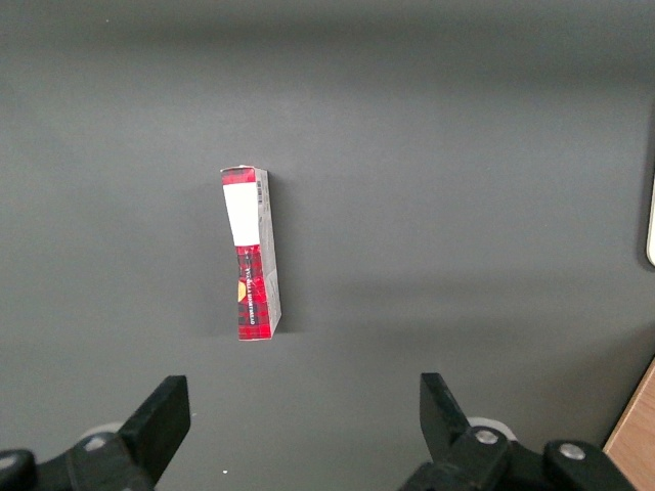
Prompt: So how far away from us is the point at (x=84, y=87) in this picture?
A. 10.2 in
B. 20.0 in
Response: B

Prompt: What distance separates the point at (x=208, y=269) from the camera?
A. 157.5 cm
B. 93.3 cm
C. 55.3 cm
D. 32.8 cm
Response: C

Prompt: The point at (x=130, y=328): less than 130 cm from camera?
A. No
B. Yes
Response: B

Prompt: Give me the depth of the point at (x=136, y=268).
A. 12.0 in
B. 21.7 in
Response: B

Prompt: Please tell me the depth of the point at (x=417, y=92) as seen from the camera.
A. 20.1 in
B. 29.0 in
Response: A

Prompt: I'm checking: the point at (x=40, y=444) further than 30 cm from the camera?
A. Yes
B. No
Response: A

